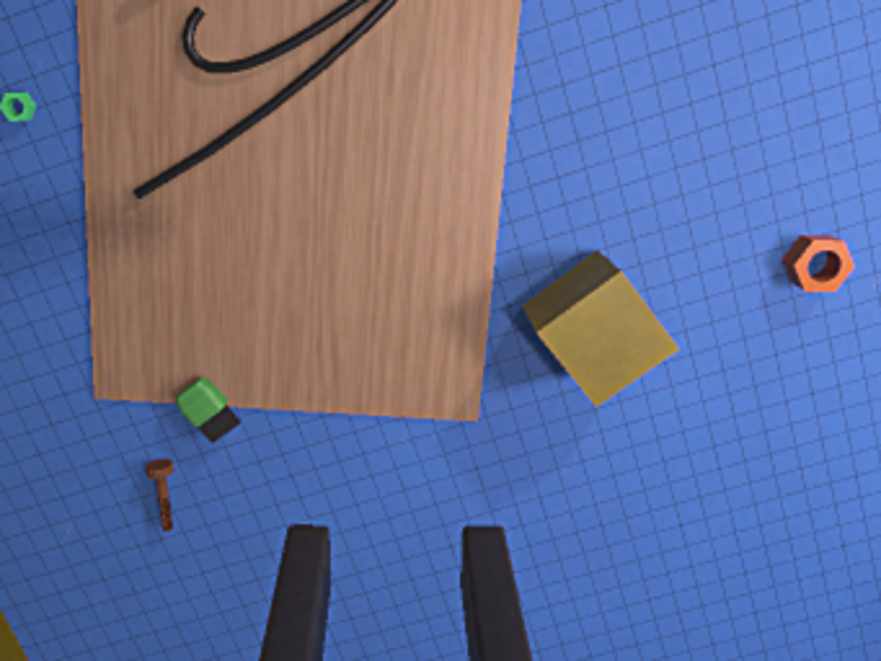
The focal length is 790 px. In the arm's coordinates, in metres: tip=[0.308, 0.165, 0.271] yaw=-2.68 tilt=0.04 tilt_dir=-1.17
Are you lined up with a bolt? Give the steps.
Bolt: pixel (161, 478)
Spot straight below the gripper: (394, 230)
Gap right in the image ≈ -0.126 m
Gap up in the image ≈ -0.134 m
Image right, in the arm's axes = (cos(yaw), sin(yaw)) = (cos(-2.68), sin(-2.68)) = (-0.895, -0.445)
Image up, in the arm's axes = (-sin(yaw), cos(yaw)) = (0.445, -0.895)
Move = gap right × image right + gap up × image up = -0.126 × (-0.895, -0.445) + (-0.134) × (0.445, -0.895) = (0.053, 0.176) m
Goal = tip + move = (0.308, 0.165) + (0.053, 0.176) = (0.361, 0.341) m
Length of the move = √(0.053² + 0.176²) = 0.184 m
Lined up (within 0.02 m)? 0.184 ≥ 0.02, so no
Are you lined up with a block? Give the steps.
Block: pixel (600, 329)
Spot straight below the gripper: (394, 230)
Gap right in the image ≈ 0.095 m
Gap up in the image ≈ -0.038 m
Image right, in the arm's axes = (cos(yaw), sin(yaw)) = (cos(-2.68), sin(-2.68)) = (-0.895, -0.445)
Image up, in the arm's axes = (-sin(yaw), cos(yaw)) = (0.445, -0.895)
Move = gap right × image right + gap up × image up = 0.095 × (-0.895, -0.445) + (-0.038) × (0.445, -0.895) = (-0.102, -0.008) m
Goal = tip + move = (0.308, 0.165) + (-0.102, -0.008) = (0.206, 0.157) m
Length of the move = √((-0.102)² + (-0.008)²) = 0.102 m
Lined up (within 0.02 m)? 0.102 ≥ 0.02, so no
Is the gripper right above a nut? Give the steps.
Nut: pixel (11, 112)
Spot straight below the gripper: (394, 230)
Gap right in the image ≈ -0.183 m
Gap up in the image ≈ 0.059 m
Image right, in the arm's axes = (cos(yaw), sin(yaw)) = (cos(-2.68), sin(-2.68)) = (-0.895, -0.445)
Image up, in the arm's axes = (-sin(yaw), cos(yaw)) = (0.445, -0.895)
Move = gap right × image right + gap up × image up = -0.183 × (-0.895, -0.445) + 0.059 × (0.445, -0.895) = (0.190, 0.029) m
Goal = tip + move = (0.308, 0.165) + (0.190, 0.029) = (0.498, 0.194) m
Length of the move = √(0.190² + 0.029²) = 0.192 m
Lined up (within 0.02 m)? 0.192 ≥ 0.02, so no
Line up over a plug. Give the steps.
Plug: pixel (207, 409)
Spot straight below the gripper: (394, 230)
Gap right in the image ≈ -0.097 m
Gap up in the image ≈ -0.091 m
Image right, in the arm's axes = (cos(yaw), sin(yaw)) = (cos(-2.68), sin(-2.68)) = (-0.895, -0.445)
Image up, in the arm's axes = (-sin(yaw), cos(yaw)) = (0.445, -0.895)
Move = gap right × image right + gap up × image up = -0.097 × (-0.895, -0.445) + (-0.091) × (0.445, -0.895) = (0.046, 0.125) m
Goal = tip + move = (0.308, 0.165) + (0.046, 0.125) = (0.354, 0.290) m
Length of the move = √(0.046² + 0.125²) = 0.133 m
Lined up already (within 0.02 m)? 0.133 ≥ 0.02, so no
